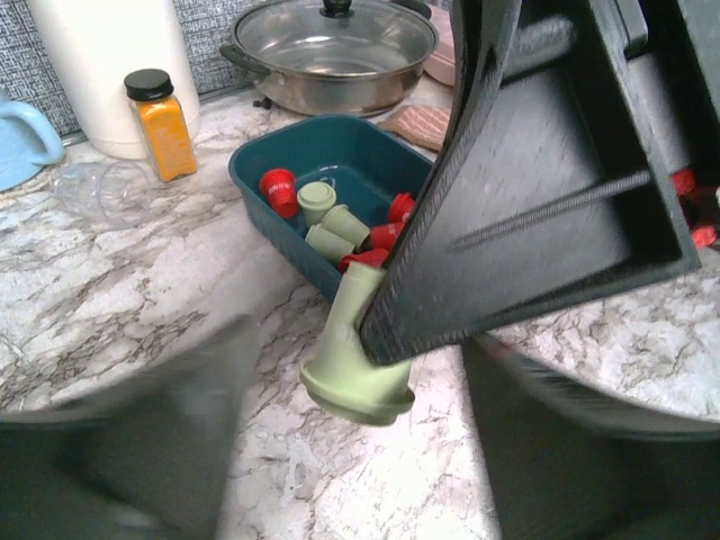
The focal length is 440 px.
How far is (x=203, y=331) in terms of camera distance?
36.1 cm

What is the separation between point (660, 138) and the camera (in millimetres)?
103

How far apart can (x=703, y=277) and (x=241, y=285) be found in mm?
450

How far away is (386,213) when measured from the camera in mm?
464

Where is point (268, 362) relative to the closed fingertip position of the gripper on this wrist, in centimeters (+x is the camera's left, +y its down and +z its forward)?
(6.5, 5.4, 19.6)

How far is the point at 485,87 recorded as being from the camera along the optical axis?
4.00 inches

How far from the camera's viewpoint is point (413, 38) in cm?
62.4

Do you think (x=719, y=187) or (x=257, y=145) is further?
(x=257, y=145)

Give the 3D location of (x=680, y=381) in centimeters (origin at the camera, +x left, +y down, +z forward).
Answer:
(-26.1, 9.0, 35.5)

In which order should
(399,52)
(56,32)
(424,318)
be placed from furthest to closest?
(399,52) > (56,32) > (424,318)

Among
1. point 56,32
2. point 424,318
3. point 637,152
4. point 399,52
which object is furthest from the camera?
point 399,52

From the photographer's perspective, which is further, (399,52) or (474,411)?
(399,52)

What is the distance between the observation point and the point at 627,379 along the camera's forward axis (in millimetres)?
354

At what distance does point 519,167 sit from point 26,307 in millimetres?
414

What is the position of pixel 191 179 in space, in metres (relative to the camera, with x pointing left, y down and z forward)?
(0.187, -0.103, 0.489)

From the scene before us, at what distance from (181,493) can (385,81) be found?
0.517 metres

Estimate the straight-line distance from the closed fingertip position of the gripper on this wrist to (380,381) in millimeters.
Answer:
32

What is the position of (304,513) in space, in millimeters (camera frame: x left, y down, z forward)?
(35, 153, 277)

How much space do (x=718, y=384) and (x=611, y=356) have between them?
0.277 ft

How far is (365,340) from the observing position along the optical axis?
11.9 centimetres

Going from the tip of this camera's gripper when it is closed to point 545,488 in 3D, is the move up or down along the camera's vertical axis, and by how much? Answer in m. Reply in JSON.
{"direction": "down", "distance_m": 0.021}

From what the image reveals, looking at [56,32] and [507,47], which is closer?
[507,47]

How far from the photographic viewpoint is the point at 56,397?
316 millimetres

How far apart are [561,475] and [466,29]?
5.12 inches

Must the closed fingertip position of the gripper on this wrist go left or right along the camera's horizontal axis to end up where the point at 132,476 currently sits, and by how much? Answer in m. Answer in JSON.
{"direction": "left", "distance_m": 0.033}

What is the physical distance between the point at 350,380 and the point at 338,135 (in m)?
0.403

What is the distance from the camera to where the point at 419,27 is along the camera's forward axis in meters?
0.617
